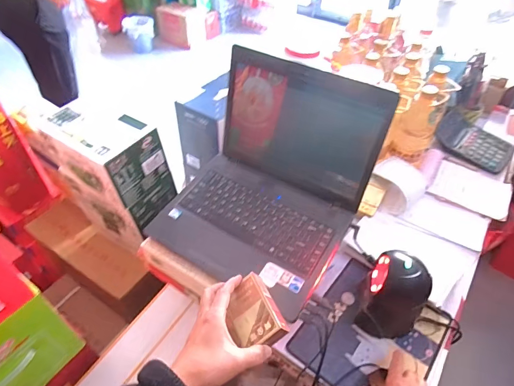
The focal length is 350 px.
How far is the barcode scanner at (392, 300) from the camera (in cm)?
59.8
